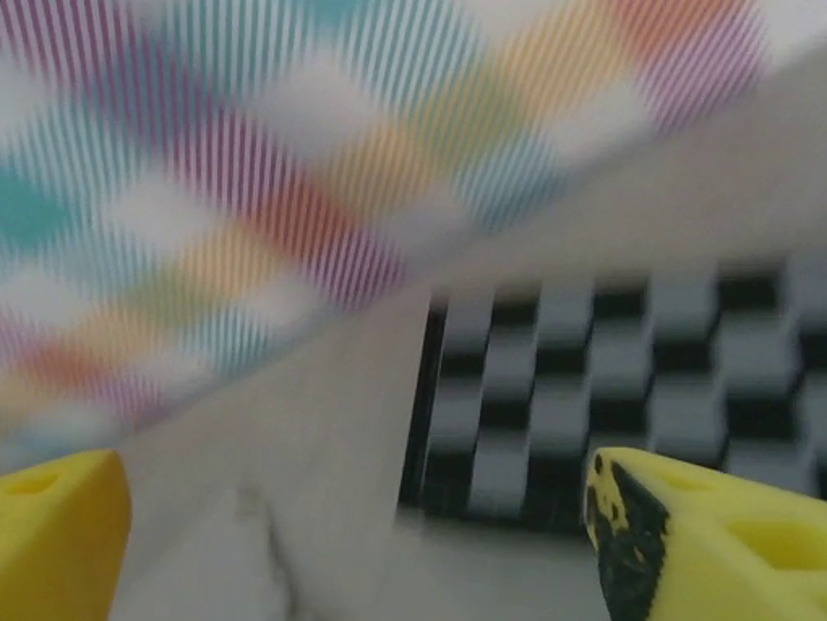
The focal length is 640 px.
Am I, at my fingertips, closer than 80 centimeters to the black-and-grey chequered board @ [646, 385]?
Yes.
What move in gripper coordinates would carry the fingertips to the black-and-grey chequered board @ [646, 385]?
Right 19.2 centimeters; down 19.3 centimeters; forward 26.2 centimeters.
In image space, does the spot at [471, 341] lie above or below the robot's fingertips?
Above.
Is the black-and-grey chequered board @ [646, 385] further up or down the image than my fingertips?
Up.
